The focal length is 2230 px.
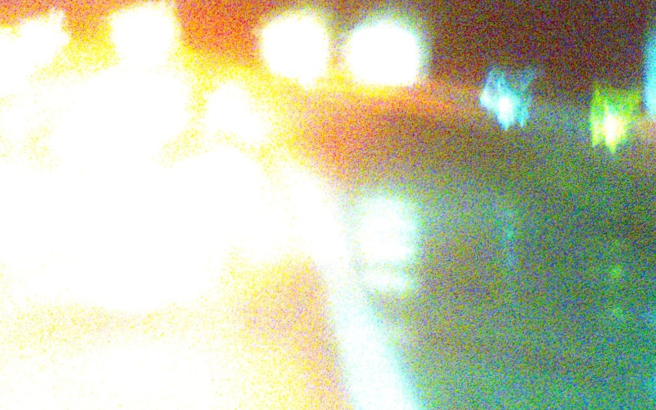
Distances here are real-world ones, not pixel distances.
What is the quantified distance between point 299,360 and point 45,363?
65.0 inches

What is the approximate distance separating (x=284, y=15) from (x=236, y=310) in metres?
57.7

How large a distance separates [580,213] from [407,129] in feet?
98.1

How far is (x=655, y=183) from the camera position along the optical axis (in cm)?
3279

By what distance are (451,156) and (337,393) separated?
51.0m

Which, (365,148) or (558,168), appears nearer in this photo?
(558,168)

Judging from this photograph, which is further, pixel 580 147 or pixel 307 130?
pixel 307 130

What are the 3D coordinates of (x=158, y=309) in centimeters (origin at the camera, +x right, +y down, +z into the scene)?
(-109, 67, 1438)

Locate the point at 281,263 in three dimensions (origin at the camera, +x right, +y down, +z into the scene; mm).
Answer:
(-300, 377, 14434)

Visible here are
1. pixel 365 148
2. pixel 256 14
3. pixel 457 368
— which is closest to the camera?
pixel 457 368

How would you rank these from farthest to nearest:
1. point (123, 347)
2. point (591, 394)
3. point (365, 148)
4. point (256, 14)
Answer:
point (256, 14) > point (365, 148) > point (123, 347) > point (591, 394)

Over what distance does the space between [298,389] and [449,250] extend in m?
50.8

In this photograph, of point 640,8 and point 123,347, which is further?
point 640,8

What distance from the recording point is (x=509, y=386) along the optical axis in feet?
40.2

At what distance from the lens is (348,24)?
2832 inches

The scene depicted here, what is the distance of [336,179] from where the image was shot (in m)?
72.3

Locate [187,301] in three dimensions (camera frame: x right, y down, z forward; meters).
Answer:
(-0.90, 0.62, 14.31)

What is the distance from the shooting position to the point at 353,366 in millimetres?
13305

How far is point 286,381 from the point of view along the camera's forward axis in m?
12.9

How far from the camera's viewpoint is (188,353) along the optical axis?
46.3 ft

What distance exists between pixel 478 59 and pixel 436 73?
1237 millimetres

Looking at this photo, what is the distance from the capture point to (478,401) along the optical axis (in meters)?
11.9

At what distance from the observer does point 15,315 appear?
14.2 meters
